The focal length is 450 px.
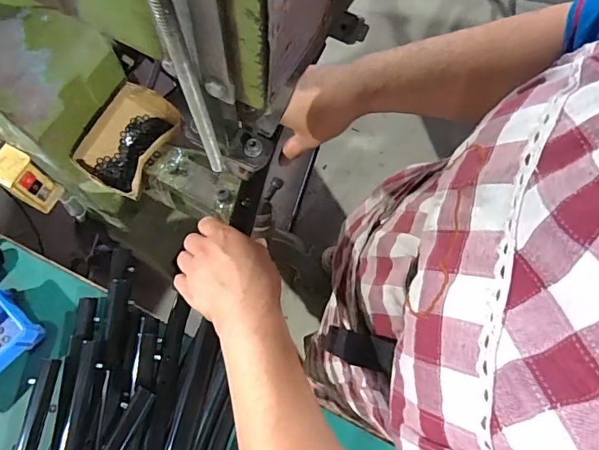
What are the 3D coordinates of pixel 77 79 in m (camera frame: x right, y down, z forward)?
(-0.267, -0.175, 0.522)

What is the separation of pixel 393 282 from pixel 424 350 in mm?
138

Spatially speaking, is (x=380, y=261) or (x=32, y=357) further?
(x=32, y=357)

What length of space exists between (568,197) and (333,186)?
138.3cm

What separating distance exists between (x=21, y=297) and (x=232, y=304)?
406mm

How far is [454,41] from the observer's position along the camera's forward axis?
399 millimetres

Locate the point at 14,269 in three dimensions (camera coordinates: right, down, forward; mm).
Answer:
(-393, 61, 597)

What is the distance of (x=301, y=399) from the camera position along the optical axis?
0.324m

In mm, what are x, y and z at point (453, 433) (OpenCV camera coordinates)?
(78, 105, 237)

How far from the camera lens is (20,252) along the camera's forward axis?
0.612 metres

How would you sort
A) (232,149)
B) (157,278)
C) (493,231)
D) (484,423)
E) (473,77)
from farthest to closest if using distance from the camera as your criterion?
(157,278) > (473,77) > (232,149) > (493,231) > (484,423)

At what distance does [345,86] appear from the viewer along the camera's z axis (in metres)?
0.417

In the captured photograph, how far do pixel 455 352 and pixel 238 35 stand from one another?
0.189m

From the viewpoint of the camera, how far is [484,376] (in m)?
0.222

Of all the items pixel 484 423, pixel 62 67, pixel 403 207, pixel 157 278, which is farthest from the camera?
pixel 157 278

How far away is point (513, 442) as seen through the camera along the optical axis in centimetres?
20.4

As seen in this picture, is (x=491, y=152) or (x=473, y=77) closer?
(x=491, y=152)

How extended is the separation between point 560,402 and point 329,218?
1421mm

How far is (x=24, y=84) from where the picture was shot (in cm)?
46.4

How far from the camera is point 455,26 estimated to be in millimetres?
1842

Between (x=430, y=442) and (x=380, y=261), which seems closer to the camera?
(x=430, y=442)

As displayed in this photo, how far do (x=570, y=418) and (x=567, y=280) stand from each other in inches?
2.25

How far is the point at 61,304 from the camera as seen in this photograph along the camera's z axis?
594mm
